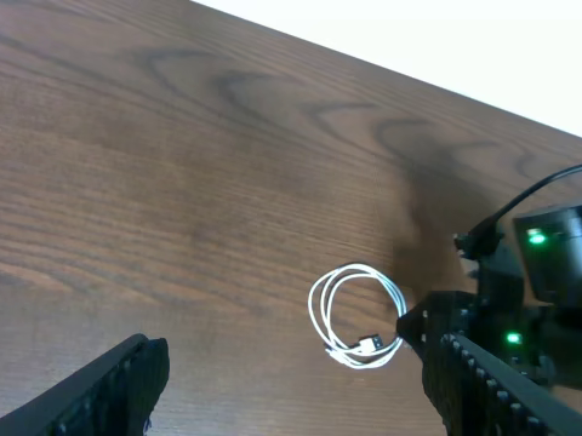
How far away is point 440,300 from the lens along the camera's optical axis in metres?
0.338

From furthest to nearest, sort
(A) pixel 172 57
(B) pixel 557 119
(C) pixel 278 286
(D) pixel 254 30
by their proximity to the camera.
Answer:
(B) pixel 557 119 → (D) pixel 254 30 → (A) pixel 172 57 → (C) pixel 278 286

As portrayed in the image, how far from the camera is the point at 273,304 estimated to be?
1.328 feet

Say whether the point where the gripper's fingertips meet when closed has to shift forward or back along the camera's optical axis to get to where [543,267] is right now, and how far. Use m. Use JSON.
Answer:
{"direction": "forward", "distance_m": 0.152}

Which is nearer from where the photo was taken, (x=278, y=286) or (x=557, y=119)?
(x=278, y=286)

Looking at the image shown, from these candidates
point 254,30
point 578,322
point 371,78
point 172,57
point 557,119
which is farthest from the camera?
point 557,119

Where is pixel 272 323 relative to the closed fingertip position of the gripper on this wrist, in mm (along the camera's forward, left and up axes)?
(304, 20, -74)

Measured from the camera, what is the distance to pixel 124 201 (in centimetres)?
38.5

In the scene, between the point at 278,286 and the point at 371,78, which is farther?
the point at 371,78

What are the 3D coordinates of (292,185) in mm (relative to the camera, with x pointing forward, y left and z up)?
(448, -2, 36)

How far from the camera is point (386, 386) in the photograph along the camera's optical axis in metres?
0.420

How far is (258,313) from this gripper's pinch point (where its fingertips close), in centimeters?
31.1

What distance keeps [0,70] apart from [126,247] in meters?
0.210

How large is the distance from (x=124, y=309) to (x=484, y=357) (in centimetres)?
34.5

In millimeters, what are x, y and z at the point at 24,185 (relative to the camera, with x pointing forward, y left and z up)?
(361, 243, 29)

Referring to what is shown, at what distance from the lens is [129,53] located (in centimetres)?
42.7

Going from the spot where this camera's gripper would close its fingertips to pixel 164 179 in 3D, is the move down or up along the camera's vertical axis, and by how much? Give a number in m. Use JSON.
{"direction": "up", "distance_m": 0.073}

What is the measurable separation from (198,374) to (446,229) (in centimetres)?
34.4

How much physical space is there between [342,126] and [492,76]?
23.4cm

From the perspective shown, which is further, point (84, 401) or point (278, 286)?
point (278, 286)

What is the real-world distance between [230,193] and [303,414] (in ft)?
0.774

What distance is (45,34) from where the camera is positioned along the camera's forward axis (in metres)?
0.404

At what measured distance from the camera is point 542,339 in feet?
0.879

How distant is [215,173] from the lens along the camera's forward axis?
422mm

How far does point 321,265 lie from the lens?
1.424ft

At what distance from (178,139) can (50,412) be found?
38.5cm

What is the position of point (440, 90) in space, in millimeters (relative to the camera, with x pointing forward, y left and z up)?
(567, -218, 186)
